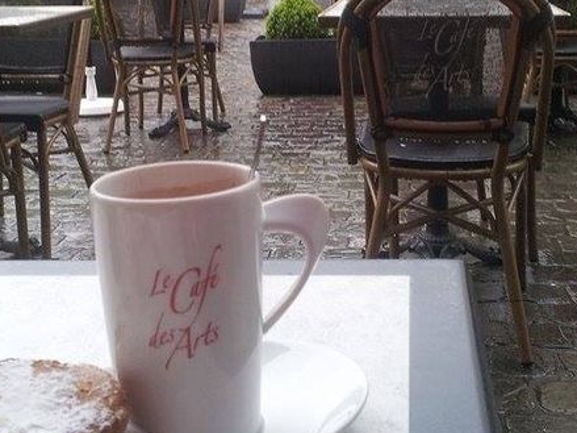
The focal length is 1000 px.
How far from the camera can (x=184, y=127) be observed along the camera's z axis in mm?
5387

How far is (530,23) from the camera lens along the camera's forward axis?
225 cm

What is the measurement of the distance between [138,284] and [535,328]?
2427mm

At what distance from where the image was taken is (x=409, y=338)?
2.48ft

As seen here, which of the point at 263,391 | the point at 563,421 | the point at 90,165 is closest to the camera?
the point at 263,391

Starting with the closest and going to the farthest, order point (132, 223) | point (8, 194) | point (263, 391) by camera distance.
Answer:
point (132, 223) → point (263, 391) → point (8, 194)

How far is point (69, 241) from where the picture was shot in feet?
12.1

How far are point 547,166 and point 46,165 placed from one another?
2453mm

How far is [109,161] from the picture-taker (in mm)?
5057

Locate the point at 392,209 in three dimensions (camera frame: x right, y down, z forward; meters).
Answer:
(0.27, -0.02, 2.58)

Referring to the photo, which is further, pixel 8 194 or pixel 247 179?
pixel 8 194

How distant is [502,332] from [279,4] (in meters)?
4.83

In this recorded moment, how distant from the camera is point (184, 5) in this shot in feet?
17.1

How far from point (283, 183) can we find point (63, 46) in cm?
120

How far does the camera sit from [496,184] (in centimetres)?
247

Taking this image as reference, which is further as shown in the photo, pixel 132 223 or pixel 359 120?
pixel 359 120

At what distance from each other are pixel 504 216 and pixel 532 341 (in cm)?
45

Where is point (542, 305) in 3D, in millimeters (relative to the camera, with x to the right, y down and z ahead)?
(751, 265, 3003)

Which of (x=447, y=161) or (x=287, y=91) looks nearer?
(x=447, y=161)

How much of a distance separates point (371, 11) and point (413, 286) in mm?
1520

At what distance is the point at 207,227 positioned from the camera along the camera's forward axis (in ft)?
1.78

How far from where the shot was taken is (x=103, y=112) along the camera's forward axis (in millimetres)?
6241

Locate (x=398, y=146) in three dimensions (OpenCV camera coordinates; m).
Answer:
(0.29, -0.18, 2.63)
